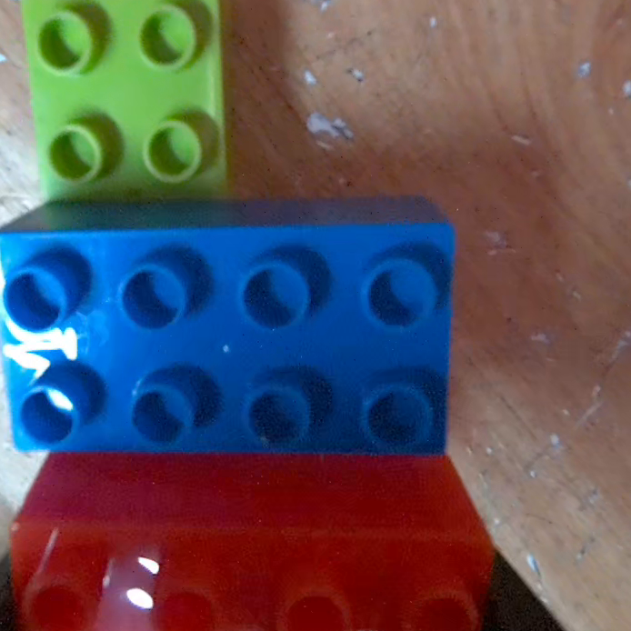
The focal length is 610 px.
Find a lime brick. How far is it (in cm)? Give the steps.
Position in the image: (123, 85)
Edge pixels: (31, 100), (224, 88)
Apparent size = √((224 − 31)² + (100 − 88)²) = 193 px
Physical size ≈ 3.1 cm
Depth = focal length × physical size / apparent size = 610 × 3.1 / 193 = 9.8 cm
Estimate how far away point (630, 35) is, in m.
0.11
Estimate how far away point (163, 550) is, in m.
0.07
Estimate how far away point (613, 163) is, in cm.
11.7
